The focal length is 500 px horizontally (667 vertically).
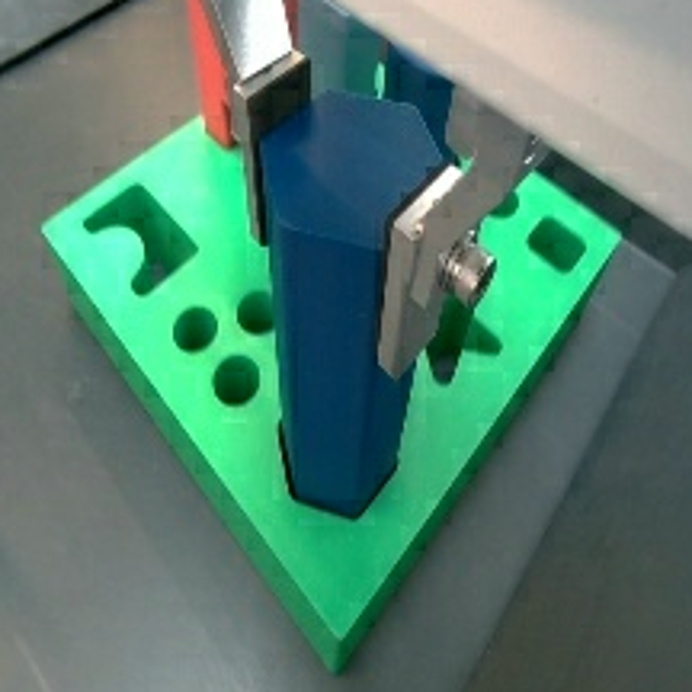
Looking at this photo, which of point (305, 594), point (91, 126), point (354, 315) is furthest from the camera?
point (91, 126)

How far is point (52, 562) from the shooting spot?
23.1 centimetres

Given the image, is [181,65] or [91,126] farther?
[181,65]

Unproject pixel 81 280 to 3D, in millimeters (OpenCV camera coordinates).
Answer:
(-137, -25, 250)

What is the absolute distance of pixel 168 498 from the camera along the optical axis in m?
0.25

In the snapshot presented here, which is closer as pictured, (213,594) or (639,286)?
(213,594)

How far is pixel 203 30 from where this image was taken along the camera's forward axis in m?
0.27

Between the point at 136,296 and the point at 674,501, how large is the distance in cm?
25.9

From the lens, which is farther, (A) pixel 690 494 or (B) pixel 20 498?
(B) pixel 20 498

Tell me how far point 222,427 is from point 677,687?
182 mm

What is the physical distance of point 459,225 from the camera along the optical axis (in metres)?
0.11

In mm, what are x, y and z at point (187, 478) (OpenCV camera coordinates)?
(-84, 53, 256)

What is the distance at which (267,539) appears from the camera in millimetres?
194

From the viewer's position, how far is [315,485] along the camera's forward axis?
0.19m

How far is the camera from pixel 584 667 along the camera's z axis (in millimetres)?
194

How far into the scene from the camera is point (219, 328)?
0.24 meters

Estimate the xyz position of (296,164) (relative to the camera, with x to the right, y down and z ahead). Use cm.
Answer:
(-1.4, -3.7, 13.7)

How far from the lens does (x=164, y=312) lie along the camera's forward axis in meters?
0.24

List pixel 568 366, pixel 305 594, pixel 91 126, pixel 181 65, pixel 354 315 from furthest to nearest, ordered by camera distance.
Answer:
pixel 181 65 → pixel 91 126 → pixel 568 366 → pixel 305 594 → pixel 354 315

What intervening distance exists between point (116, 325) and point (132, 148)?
181 millimetres

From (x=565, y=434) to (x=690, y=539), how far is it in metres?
0.08

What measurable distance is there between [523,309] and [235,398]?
150 mm

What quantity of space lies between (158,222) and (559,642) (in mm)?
265
